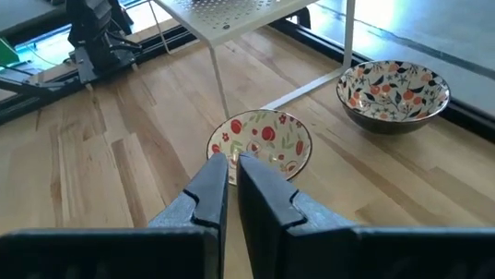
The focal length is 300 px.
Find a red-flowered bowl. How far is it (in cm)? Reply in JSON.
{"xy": [265, 132], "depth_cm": 39.7}
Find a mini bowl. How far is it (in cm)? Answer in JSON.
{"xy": [394, 93], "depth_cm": 40.7}
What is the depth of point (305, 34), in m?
0.590
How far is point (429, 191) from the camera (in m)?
0.316
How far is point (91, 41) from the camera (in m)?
0.609
